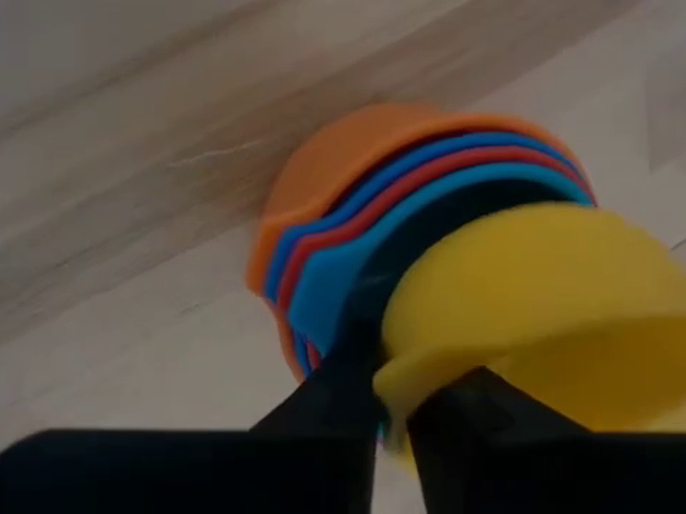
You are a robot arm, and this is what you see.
> The surface at 359,240 — depth in cm? Roughly is fine.
10 centimetres
> The surface at 368,56 and the surface at 568,316: which is further from the camera?
The surface at 368,56
> How long would a straight line from the surface at 368,56 to the surface at 36,236 be in cm? Roughly is fine.
10 centimetres
> Distance from camera: which is greater, the surface at 325,274 or the surface at 36,236?
The surface at 36,236
> What's the range from the camera to the surface at 416,100 in cm? Roughly is fine.
14 centimetres
> How far is the surface at 47,410 from where the picture was taken in cm? Roughly is fine.
15 centimetres
> Estimate how far the surface at 47,410 lies from the surface at 416,100 in the physical scene. I need it in cm. Roughly is fine.
15 centimetres
